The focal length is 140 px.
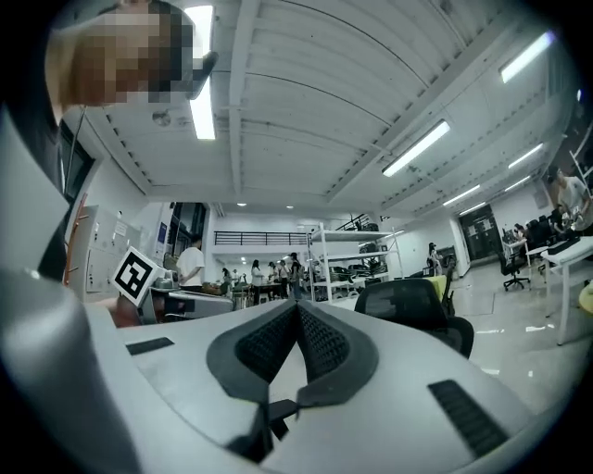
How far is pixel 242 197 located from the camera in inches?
104.58

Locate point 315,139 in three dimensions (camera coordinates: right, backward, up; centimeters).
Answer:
(25.1, -177.2, 133.0)

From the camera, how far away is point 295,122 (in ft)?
4.92

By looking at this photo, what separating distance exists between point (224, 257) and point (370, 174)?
6049 millimetres

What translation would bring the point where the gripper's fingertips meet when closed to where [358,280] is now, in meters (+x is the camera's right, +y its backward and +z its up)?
(1.023, -2.086, -0.761)

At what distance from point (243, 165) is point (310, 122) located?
4.149ft

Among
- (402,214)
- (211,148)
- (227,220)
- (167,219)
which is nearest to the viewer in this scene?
(211,148)

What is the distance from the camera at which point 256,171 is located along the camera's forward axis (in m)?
2.32

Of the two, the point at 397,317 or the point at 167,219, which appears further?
the point at 167,219

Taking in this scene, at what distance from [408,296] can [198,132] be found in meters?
2.02

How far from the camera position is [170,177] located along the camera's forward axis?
1.98 meters

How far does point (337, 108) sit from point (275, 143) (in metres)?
0.95

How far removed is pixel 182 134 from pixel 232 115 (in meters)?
0.89

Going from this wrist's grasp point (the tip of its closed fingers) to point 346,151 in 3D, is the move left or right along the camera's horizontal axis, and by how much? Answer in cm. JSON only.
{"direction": "right", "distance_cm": 79.7}

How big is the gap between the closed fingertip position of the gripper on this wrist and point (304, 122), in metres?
2.02

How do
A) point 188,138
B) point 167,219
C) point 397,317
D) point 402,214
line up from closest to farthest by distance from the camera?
1. point 397,317
2. point 188,138
3. point 167,219
4. point 402,214

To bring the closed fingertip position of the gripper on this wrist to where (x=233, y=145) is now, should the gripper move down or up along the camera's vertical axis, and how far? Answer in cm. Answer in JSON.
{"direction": "up", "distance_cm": 115.3}

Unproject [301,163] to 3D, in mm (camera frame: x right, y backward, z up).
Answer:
(64, -2239, 1180)

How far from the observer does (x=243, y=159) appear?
2.00 m

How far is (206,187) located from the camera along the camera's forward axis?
2.42m

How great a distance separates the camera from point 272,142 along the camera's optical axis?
1.76 m

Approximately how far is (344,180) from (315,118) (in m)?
1.41

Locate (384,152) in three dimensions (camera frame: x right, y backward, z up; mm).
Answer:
(1282, -1705, 1187)

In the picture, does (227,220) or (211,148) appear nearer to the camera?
(211,148)

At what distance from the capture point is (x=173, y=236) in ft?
11.87

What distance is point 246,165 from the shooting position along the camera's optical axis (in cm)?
212.8

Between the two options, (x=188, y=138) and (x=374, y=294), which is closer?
(x=374, y=294)
